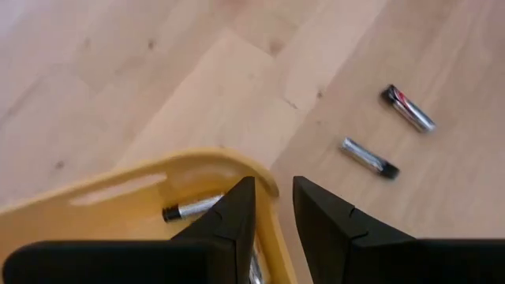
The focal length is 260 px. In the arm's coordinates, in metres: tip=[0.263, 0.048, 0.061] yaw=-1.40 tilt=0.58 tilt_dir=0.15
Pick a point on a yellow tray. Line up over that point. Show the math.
Yellow tray: pixel (106, 208)
Spot straight below the gripper: (267, 195)
Gap right in the picture: about -0.106 m
Gap up in the picture: about -0.010 m
Picture right, in the arm's axes = (cos(yaw), sin(yaw)) = (cos(-1.40), sin(-1.40)) = (0.170, -0.985)
Picture up, in the arm's axes = (-sin(yaw), cos(yaw)) = (0.985, 0.170)
Move = gap right * picture right + gap up * picture up = -0.106 * (0.170, -0.985) + (-0.010) * (0.985, 0.170) = (-0.028, 0.103) m
New position = tip + move = (0.263, 0.048) + (-0.028, 0.103) = (0.235, 0.151) m
Length of the move = sqrt((-0.028)^2 + 0.103^2) = 0.107 m
Lined up to begin with (within 0.02 m)? 0.107 >= 0.02, so no
